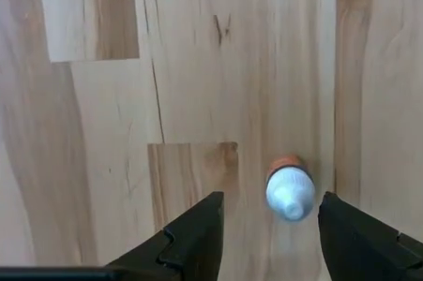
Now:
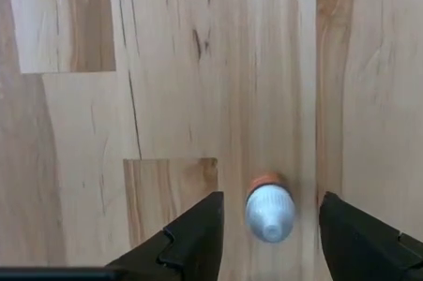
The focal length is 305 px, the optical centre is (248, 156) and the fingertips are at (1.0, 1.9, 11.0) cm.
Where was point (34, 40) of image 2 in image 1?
[62, 29]
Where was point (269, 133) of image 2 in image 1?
[288, 117]
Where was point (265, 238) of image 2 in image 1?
[286, 216]
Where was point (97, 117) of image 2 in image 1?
[122, 103]
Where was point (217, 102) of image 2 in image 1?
[237, 87]
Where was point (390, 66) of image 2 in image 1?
[410, 51]
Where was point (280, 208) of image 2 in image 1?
[300, 189]
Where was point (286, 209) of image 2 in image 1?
[306, 189]
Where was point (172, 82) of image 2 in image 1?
[193, 69]
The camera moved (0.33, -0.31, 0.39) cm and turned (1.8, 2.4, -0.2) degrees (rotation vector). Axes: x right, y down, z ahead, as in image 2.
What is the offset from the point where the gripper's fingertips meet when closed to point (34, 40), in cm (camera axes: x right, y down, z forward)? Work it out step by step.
In image 1: (62, 29)
Lens distortion: small
Without the rotation = (62, 29) rotated by (-1.8, -2.4, 0.2) degrees = (47, 36)
Parallax in x = 47 - 34 = 13 px
Pixels from centre = 47 - 248 = -201 px
Depth = (focal length × move right - pixels from centre × move ahead) / parallax = (305 × 0.33 - (-201) × 0.39) / 13 = (100.65 - (-78.39)) / 13 = 179.04 / 13 = 13.8 cm
Right of the camera ≈ -9.9 cm
Down from the camera ≈ -5.3 cm
Offset = (right, down, depth) - fingertips = (-9.9, -5.3, 13.8) - (1.0, 1.9, 11.0) = (-10.9, -7.2, 2.8) cm
Between the fingers? no
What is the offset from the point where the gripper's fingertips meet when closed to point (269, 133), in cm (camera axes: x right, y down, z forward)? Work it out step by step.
In image 1: (288, 117)
Lens distortion: small
Without the rotation = (288, 117) rotated by (-1.8, -2.4, 0.2) degrees = (275, 127)
Parallax in x = 275 - 269 = 6 px, too small to triangulate
Depth by eye ≈ 14.8 cm
Right of the camera = (x - centre x) × depth / focal length = (269 - 248) × 14.8 / 305 = 1.0 cm
Down from the camera = (y - centre y) × depth / focal length = (133 - 156) × 14.8 / 305 = -1.1 cm
Offset = (right, down, depth) - fingertips = (1.0, -1.1, 14.8) - (1.0, 1.9, 11.0) = (0.0, -3.0, 3.8) cm
Between the fingers? no
